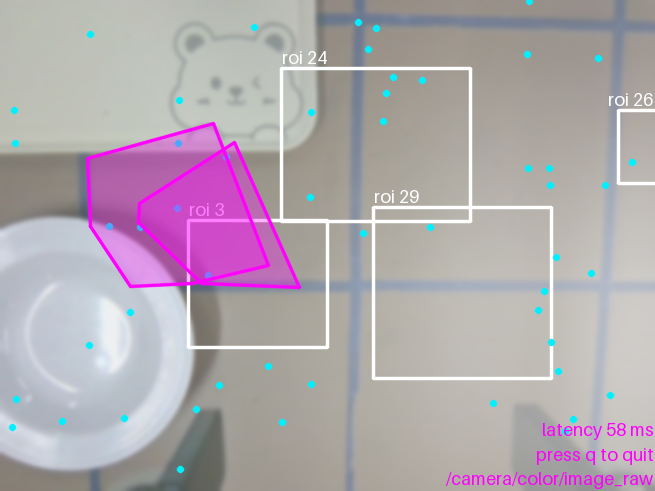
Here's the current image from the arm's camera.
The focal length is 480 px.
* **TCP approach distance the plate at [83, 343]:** 0.267 m
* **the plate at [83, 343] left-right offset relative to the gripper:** Left 0.237 m
